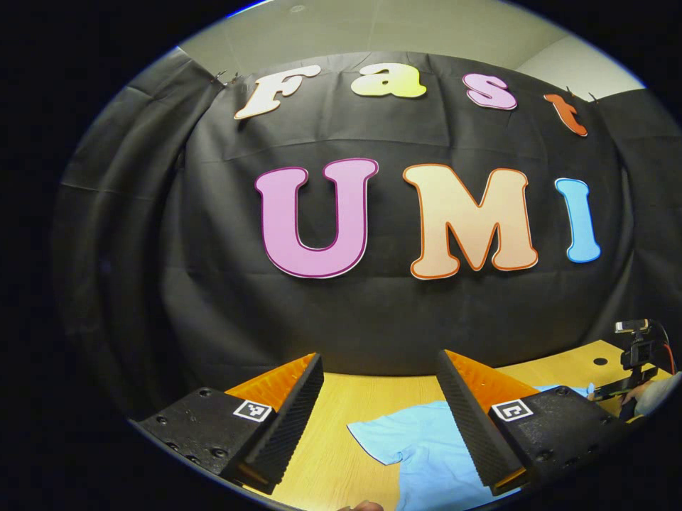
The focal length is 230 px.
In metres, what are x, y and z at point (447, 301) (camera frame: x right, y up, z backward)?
(0.239, -0.121, -0.468)

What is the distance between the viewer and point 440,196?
0.47 metres

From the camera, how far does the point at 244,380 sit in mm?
567

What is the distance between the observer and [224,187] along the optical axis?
0.59 metres

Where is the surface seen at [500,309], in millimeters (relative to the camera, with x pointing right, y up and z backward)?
(380, -153, -436)

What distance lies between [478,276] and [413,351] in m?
0.26

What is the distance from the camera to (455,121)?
0.47m

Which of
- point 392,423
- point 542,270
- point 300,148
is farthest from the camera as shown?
point 300,148

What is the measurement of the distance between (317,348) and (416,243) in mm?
390

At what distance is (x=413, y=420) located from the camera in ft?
1.04

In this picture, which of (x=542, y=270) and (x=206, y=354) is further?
(x=206, y=354)

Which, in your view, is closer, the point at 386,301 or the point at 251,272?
the point at 386,301

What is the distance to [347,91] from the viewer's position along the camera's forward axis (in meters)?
0.55

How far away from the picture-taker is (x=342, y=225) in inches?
19.99

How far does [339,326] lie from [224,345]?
375mm

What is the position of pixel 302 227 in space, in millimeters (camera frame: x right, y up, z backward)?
(-94, 75, -536)

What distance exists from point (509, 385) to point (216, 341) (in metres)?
0.72

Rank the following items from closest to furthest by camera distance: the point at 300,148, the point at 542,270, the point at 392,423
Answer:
1. the point at 392,423
2. the point at 542,270
3. the point at 300,148

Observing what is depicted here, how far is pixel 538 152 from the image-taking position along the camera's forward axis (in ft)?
1.30

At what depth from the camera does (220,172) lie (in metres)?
0.59

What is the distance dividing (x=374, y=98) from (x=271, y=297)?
0.71 m

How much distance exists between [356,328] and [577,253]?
65.4cm
